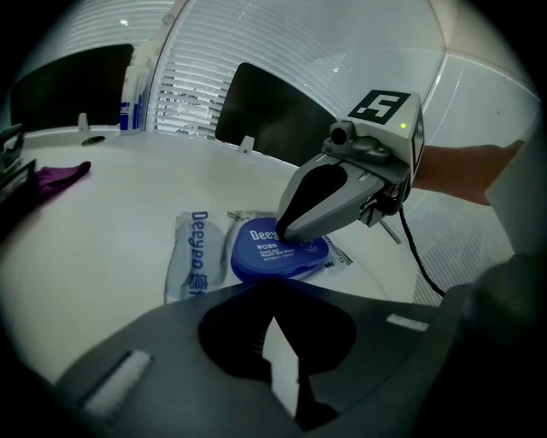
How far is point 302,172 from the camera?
0.14m

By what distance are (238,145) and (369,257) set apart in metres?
0.52

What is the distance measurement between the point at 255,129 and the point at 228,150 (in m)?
0.11

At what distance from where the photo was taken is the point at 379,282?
0.25m

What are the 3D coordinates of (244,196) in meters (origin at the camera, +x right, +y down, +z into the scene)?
(-0.050, -0.035, 0.216)

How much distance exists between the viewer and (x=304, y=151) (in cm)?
46.3

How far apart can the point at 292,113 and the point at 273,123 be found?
7.4cm

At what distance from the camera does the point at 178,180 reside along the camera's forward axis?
169 millimetres

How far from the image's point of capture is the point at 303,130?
40.0 centimetres

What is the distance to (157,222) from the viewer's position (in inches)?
4.37

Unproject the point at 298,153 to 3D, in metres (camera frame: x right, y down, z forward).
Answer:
(0.097, -0.242, 0.462)

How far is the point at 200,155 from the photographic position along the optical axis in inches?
10.25

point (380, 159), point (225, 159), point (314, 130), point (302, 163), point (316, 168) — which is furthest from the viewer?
point (302, 163)

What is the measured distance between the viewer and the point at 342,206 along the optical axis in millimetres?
93

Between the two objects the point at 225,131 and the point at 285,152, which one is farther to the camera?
the point at 285,152

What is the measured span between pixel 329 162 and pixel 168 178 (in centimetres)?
22.4

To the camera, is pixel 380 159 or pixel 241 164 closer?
pixel 380 159

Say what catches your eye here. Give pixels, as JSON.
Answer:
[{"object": "wipes pack", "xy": [197, 252]}, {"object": "white table", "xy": [102, 223]}]
